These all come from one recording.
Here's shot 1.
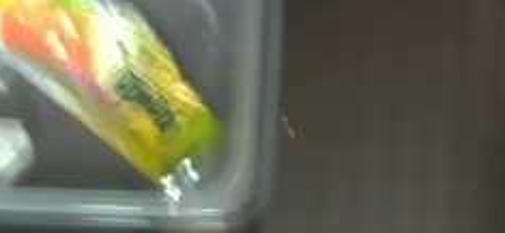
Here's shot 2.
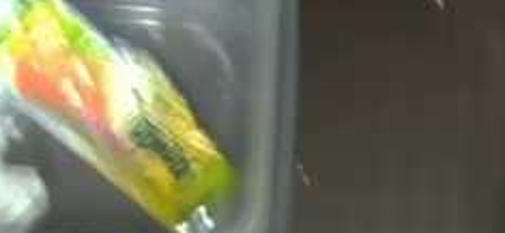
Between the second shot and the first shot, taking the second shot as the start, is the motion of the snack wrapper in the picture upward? yes
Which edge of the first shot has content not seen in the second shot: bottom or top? bottom
